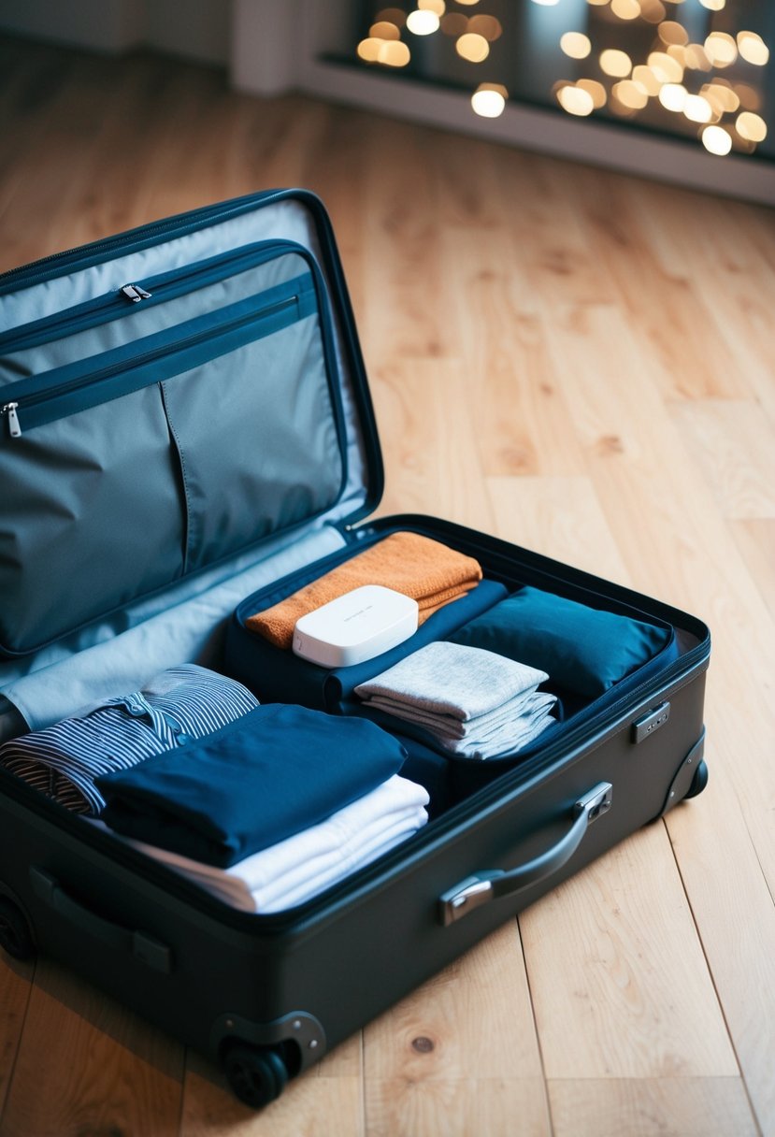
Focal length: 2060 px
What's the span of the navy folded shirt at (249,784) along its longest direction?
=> About 27 centimetres.
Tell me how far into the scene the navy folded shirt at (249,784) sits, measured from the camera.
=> About 180 centimetres.
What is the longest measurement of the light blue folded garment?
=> About 19 centimetres.
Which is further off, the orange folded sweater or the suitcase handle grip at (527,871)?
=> The orange folded sweater.
